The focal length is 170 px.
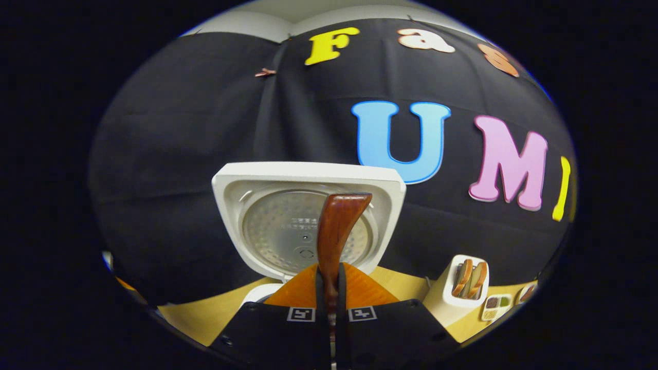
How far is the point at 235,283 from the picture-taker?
2.435ft

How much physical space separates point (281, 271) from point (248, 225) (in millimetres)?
106

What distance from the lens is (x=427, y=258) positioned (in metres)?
0.471

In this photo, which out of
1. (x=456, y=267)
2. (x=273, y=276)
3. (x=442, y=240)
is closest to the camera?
(x=273, y=276)

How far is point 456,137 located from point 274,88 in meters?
0.816

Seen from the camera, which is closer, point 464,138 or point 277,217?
point 277,217

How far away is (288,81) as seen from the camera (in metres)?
0.600

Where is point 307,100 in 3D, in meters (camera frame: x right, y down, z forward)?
(-0.090, -0.409, 0.577)

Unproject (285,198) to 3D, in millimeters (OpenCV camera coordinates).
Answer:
(-48, 12, 175)

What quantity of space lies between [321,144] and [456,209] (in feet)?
1.769

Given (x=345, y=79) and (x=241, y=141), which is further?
(x=241, y=141)

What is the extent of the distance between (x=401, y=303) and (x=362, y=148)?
0.507 m

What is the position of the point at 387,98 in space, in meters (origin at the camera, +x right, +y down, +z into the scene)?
(0.188, -0.331, 0.431)

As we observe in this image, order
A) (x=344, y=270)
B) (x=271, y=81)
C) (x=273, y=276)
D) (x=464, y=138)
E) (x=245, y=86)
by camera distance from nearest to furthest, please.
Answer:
(x=344, y=270)
(x=273, y=276)
(x=464, y=138)
(x=245, y=86)
(x=271, y=81)

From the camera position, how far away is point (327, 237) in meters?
0.099

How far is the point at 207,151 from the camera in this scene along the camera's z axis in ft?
1.700

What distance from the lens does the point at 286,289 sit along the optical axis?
0.086 meters

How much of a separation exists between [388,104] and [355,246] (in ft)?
1.589

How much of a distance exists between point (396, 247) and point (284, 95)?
0.866 metres

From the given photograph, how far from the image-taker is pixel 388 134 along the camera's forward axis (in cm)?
47.3

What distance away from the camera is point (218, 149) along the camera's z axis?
21.63 inches

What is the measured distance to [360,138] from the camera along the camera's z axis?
0.509 m
